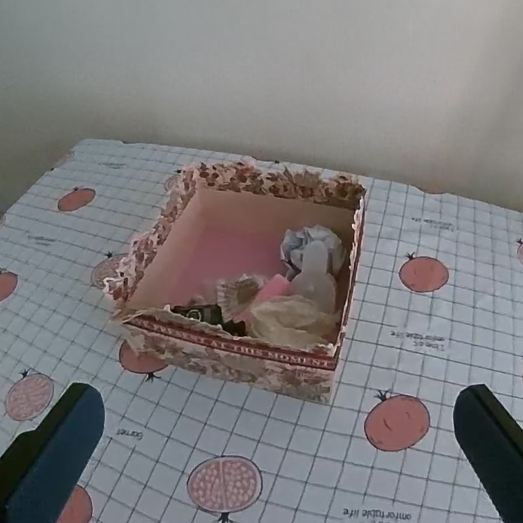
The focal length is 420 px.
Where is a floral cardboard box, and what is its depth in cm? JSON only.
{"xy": [223, 222], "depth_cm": 58.6}
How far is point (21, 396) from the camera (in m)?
0.421
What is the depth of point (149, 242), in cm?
44.7
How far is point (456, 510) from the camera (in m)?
0.330
